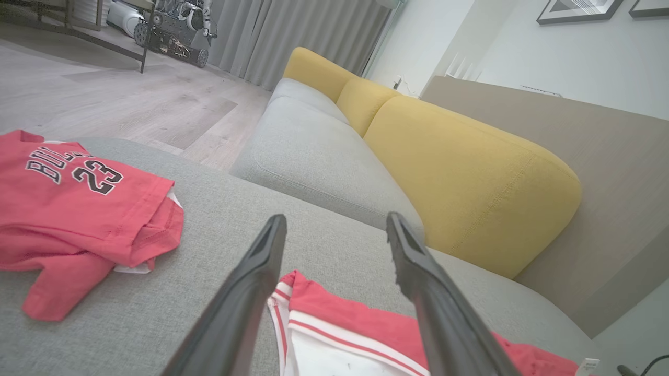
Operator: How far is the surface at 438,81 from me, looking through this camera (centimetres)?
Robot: About 168.8 cm.
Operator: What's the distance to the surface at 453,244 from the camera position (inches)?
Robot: About 28.7 in.
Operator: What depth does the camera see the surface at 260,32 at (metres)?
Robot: About 3.058 m.
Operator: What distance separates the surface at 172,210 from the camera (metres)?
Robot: About 0.263 m.
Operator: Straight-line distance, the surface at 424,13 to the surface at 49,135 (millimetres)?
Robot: About 2663 mm.
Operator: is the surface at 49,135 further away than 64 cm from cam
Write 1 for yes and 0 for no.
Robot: 1
